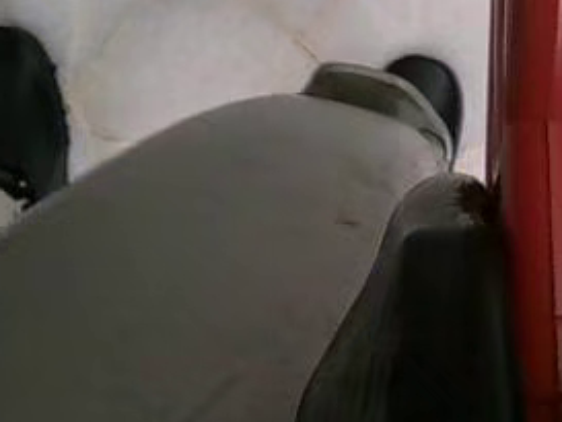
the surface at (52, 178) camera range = 64.2 centimeters
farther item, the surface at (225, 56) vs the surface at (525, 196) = the surface at (225, 56)
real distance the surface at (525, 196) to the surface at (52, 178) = 60.3 centimeters
